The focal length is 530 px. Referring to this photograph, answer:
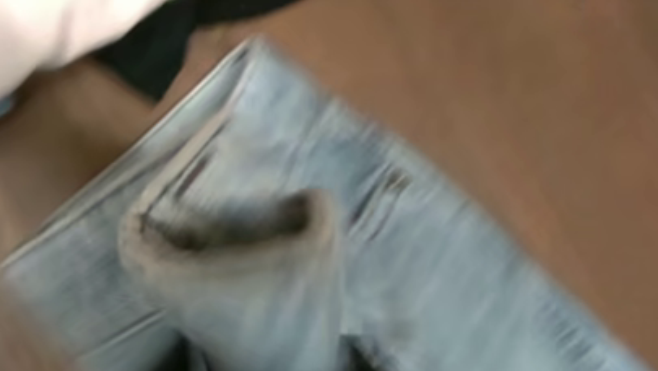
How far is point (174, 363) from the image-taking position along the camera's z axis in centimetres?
7.7

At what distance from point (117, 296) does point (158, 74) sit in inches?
3.92

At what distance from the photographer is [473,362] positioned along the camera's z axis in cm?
29.0

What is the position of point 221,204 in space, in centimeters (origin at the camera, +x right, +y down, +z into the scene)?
(-5.0, 0.9, 24.3)

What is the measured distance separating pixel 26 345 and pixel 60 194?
6.4 cm

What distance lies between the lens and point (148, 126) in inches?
9.20

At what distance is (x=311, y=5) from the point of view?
27.2 cm

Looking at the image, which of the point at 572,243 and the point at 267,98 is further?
the point at 572,243

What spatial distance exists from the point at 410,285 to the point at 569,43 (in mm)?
185

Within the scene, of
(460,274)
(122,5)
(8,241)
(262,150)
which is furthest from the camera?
(460,274)

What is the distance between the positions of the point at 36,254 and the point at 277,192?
0.110 meters

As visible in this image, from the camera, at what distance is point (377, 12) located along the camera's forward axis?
11.32 inches

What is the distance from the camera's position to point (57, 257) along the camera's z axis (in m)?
0.214

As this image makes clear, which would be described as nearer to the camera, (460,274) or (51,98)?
(51,98)

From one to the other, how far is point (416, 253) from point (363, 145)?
63 mm

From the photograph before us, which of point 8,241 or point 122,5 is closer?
point 122,5

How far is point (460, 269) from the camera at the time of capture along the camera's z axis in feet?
0.959

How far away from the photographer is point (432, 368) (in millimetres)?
280

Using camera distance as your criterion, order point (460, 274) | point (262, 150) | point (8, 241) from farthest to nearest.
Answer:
1. point (460, 274)
2. point (262, 150)
3. point (8, 241)

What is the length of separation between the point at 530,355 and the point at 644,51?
212 millimetres

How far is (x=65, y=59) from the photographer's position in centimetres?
18.3

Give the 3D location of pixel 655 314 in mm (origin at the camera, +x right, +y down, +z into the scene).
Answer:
(197, 78, 343)

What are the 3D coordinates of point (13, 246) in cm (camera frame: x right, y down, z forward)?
(-13.2, 2.6, 20.7)
